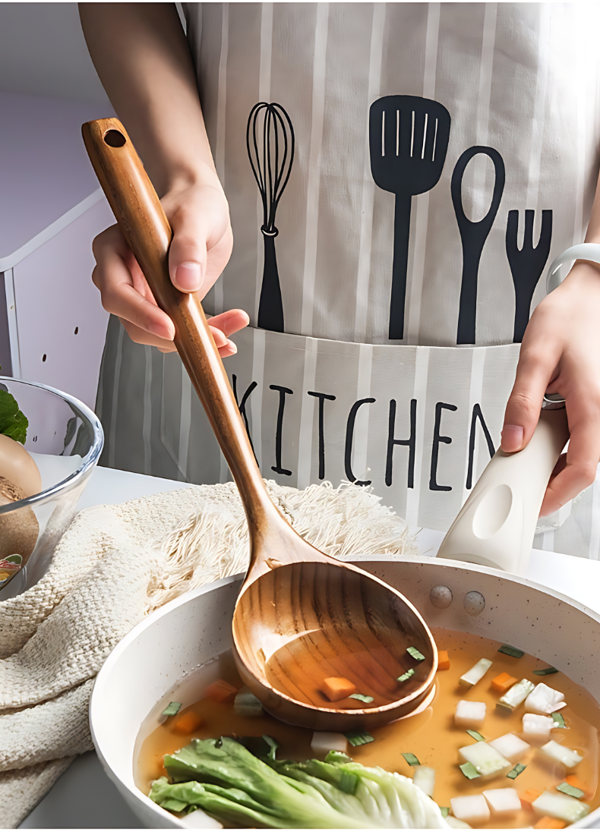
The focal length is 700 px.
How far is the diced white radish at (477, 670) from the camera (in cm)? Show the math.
Edges: (462, 685), (490, 660)
True size: about 2.3 cm
Size in the image = sqrt((490 - 462)^2 + (685 - 660)^2) = 38 px
Depth = focal length * true size / size in the image = 700 * 2.3 / 38 = 42.4 cm
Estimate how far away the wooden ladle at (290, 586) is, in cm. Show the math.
Edges: (82, 125), (428, 699)
True size: about 43.5 cm
Size in the image = sqrt((428 - 82)^2 + (699 - 125)^2) = 670 px
Depth = focal length * true size / size in the image = 700 * 43.5 / 670 = 45.4 cm
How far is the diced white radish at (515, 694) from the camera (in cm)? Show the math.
Edges: (503, 706), (530, 681)
True size: about 2.2 cm
Size in the image = sqrt((530 - 503)^2 + (706 - 681)^2) = 37 px
Depth = focal length * true size / size in the image = 700 * 2.2 / 37 = 41.6 cm
